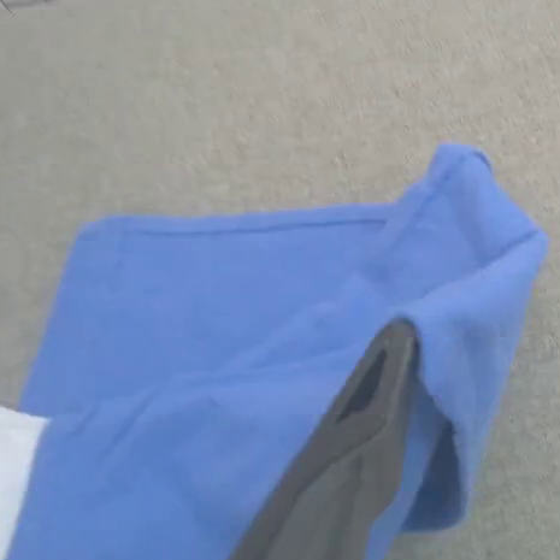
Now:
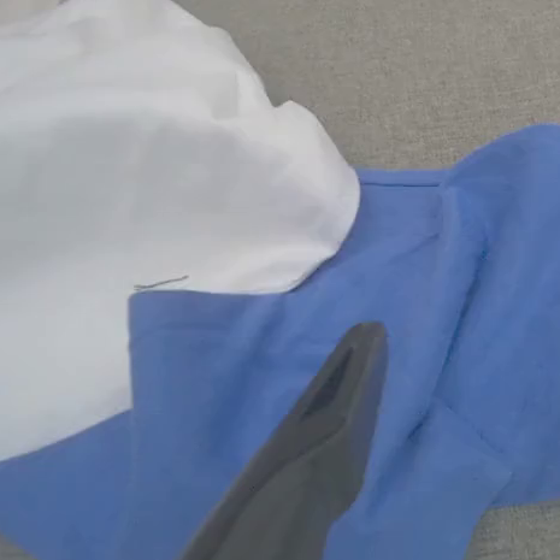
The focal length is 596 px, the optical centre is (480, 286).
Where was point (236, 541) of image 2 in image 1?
on the gripper
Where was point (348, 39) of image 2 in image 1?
[150, 70]
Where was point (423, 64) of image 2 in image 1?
[228, 97]
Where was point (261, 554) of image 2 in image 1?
on the gripper
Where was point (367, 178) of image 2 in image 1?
moved
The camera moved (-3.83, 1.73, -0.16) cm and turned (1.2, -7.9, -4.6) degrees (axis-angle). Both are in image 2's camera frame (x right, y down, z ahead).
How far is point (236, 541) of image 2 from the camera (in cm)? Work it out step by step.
Same point in image 1: it moves with the camera, so can't triangulate
Depth by eye ≈ 6.5 cm
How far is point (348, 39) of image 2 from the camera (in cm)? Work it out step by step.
Same point in image 1: (150, 70)
Lens distortion: too large to triangulate
Depth by eye ≈ 27.7 cm
